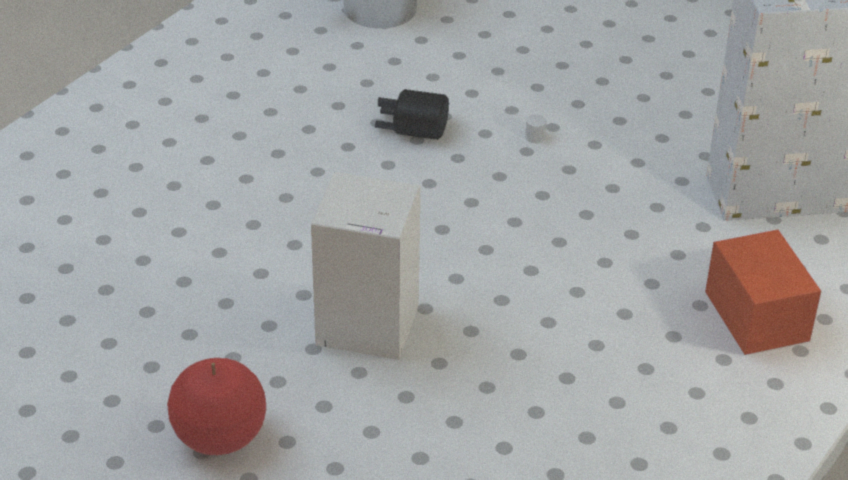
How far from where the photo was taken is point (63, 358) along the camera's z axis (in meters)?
1.33

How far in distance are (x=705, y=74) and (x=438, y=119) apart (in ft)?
0.93

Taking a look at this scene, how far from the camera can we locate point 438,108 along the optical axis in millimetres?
1530

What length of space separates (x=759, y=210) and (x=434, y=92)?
0.33 m

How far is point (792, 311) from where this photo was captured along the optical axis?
4.354ft

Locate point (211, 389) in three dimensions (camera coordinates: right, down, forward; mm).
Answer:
(-152, 107, 1219)

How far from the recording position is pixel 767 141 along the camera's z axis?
1.42 m

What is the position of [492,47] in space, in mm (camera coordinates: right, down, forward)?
(67, -187, 1664)

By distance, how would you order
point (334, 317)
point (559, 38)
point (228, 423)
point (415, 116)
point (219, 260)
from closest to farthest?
point (228, 423)
point (334, 317)
point (219, 260)
point (415, 116)
point (559, 38)

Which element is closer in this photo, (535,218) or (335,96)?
(535,218)

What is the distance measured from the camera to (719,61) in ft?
5.42

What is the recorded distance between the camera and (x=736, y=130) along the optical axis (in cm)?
141.3

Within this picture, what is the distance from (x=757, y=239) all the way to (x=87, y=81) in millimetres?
650

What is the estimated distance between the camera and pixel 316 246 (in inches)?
50.29

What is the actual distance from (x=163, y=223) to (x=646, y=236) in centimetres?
41.1

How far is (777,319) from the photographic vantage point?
4.357 feet
